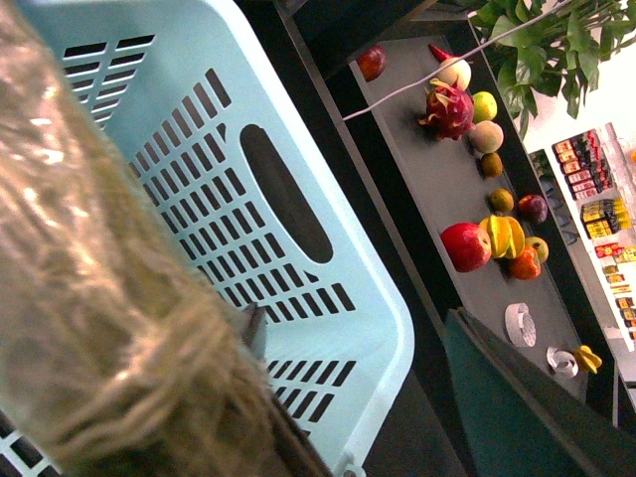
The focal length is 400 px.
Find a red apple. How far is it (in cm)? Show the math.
Pixel: (467, 240)
Opposite edges: (458, 223), (479, 267)
Apparent span = √((479 - 458)² + (267 - 223)²) = 49 px
Real span ≈ 9.2 cm
Distance = focal length × real span / apparent span = 400 × 9.2 / 49 = 75.1 cm
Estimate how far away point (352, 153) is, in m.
0.52
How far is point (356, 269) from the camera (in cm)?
27.7
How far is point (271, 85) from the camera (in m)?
0.24
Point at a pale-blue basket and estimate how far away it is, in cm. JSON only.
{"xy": [175, 77], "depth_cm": 25.7}
